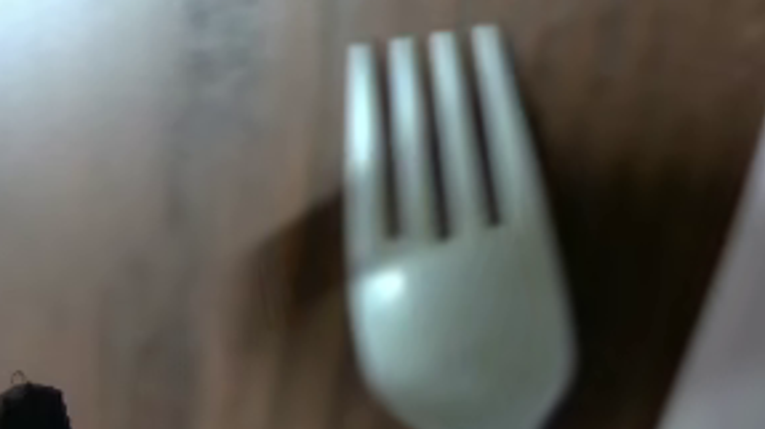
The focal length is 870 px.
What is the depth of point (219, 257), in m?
0.119
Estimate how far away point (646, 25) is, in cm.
10.5
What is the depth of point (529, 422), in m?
0.120
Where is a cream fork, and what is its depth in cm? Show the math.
Location: (457, 289)
Opposite edges: (355, 341), (569, 308)
Span in the image = √((569 − 355)² + (341 − 308)²) = 217 px
True span ≈ 2.8 cm
Distance from the camera = focal length × true span / span in the image = 870 × 2.8 / 217 = 11.2 cm
